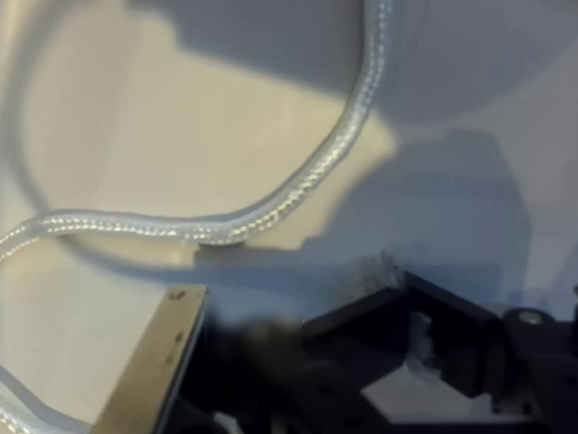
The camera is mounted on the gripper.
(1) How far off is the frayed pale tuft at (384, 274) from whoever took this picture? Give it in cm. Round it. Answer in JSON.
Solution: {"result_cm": 16}
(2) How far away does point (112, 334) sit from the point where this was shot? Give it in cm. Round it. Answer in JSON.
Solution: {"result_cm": 18}
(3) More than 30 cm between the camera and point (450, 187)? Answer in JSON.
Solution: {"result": false}
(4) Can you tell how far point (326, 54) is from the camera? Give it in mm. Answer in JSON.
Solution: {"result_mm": 148}
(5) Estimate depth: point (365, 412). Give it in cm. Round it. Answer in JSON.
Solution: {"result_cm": 9}
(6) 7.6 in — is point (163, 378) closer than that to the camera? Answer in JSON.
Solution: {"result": true}
